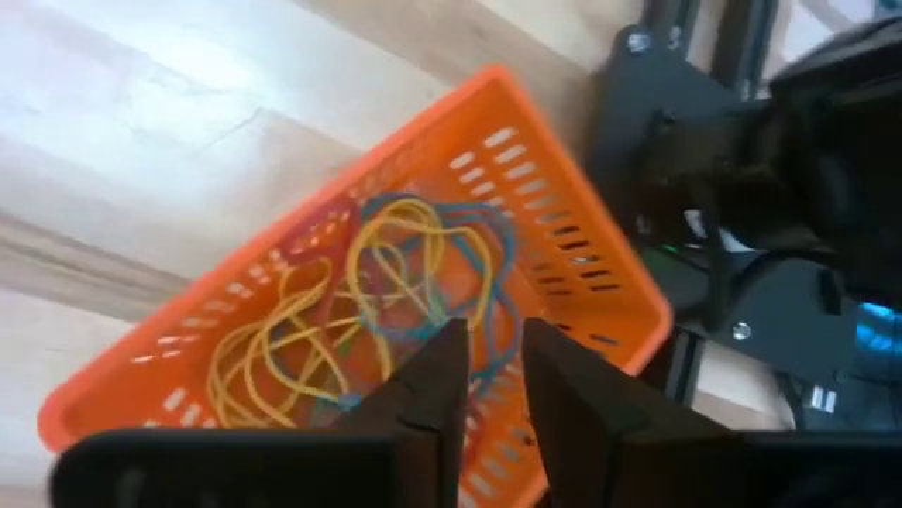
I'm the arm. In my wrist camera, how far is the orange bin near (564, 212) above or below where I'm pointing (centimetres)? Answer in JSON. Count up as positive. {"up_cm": 1.2}
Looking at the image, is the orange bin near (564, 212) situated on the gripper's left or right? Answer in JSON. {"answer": "right"}
